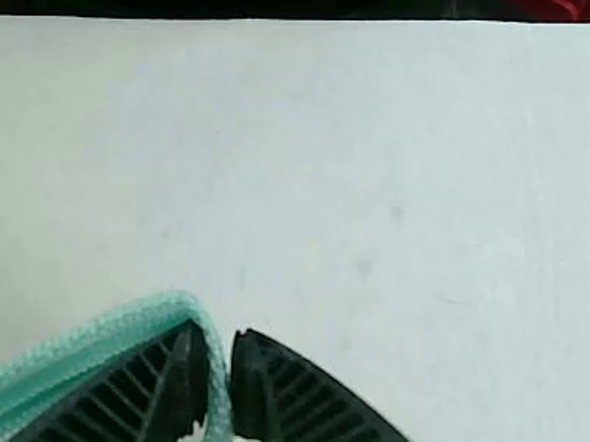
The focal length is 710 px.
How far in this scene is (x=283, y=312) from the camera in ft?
1.11

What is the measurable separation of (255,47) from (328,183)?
9.6 centimetres

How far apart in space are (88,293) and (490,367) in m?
0.19

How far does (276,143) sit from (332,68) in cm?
5.8

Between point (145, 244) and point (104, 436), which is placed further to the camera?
point (145, 244)

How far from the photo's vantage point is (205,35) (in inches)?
16.11

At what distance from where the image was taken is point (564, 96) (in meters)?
0.39

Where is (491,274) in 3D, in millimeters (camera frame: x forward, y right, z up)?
(348, 95, -26)

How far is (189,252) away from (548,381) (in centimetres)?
17.7

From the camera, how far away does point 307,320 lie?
0.34 m

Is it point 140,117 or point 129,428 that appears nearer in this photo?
point 129,428

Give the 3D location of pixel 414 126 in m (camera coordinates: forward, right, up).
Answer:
(0.384, 0.064, 0.050)

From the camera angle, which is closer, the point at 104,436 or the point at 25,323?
the point at 104,436

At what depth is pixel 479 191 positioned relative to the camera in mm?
368

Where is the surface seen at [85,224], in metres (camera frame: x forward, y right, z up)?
(0.357, -0.107, -0.002)

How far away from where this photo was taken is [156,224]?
1.173 ft

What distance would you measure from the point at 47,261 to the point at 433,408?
0.20 meters

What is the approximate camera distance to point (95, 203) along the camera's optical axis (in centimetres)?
36.2

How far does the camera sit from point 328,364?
1.075 ft

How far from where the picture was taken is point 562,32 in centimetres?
41.2

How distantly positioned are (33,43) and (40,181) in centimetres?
9.2
